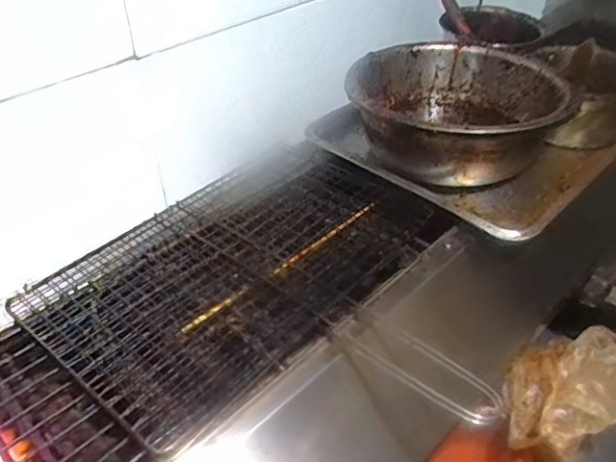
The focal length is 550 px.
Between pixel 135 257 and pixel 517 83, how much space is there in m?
0.542

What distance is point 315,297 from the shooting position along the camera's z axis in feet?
1.734

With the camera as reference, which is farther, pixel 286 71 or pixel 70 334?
pixel 286 71

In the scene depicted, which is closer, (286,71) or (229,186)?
(229,186)

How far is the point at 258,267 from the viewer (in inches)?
21.94

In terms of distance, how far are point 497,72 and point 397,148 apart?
233mm

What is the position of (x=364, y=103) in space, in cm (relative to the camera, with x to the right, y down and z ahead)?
(6.5, -14.7, 63.0)

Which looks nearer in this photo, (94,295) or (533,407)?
(94,295)

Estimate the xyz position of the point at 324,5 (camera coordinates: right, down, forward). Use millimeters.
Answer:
(29, -389, 942)

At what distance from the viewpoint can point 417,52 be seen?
2.494 feet

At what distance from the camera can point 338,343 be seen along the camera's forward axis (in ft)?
1.617

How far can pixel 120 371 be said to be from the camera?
1.510 ft

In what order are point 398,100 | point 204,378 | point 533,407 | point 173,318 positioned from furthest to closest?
point 398,100 → point 533,407 → point 173,318 → point 204,378

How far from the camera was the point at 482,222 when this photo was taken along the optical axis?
0.603 metres

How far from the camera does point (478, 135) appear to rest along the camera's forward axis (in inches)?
22.86

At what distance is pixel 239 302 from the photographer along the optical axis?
52.0 centimetres

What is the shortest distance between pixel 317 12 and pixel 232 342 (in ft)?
2.144

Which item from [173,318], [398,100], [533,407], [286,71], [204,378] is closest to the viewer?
[204,378]

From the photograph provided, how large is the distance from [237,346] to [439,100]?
0.511m

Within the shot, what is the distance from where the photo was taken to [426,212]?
2.004ft

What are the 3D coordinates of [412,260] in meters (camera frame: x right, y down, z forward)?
(0.113, 0.032, 0.590)

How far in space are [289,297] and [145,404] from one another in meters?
0.162

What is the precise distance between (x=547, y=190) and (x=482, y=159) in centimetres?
14.1
